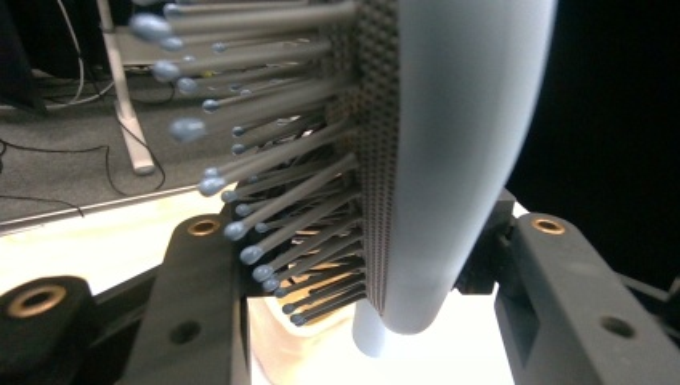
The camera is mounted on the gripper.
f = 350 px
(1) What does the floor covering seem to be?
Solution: Grey carpet
(2) For the spot at pixel column 124, row 63 and the pale blue plastic hairbrush at column 467, row 161, how much farther from the camera is the first (centimetres)? Round it.
Solution: 129cm
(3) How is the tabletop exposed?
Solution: The tabletop is very bright and looks overexposed.
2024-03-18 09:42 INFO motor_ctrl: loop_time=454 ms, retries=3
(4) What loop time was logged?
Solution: The logged loop time was 454 ms.
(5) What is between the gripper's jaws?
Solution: A pale blue hairbrush
(6) Which object lies further away from the lens, the spot at pixel column 462, row 318 or the spot at pixel column 602, row 284?
Solution: the spot at pixel column 462, row 318
